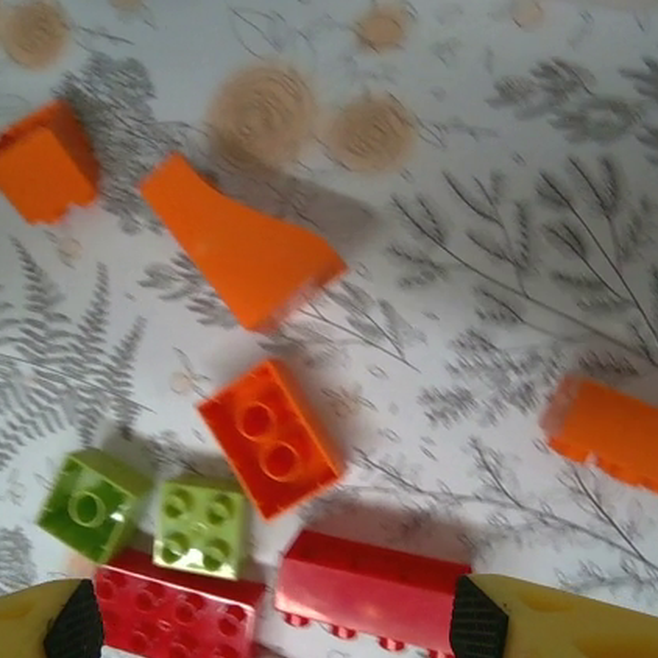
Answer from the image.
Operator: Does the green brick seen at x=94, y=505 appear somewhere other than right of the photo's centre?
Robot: Yes
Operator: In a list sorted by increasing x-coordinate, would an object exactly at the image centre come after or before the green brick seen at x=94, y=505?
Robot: After
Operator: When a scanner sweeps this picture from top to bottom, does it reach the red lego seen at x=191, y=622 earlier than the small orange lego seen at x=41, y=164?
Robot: No
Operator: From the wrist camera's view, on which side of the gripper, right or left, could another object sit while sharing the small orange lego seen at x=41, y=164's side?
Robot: Left
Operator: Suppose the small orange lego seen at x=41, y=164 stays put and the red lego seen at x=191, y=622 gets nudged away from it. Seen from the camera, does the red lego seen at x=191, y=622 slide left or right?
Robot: Right
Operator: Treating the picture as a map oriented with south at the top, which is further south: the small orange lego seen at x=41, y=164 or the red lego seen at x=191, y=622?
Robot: The small orange lego
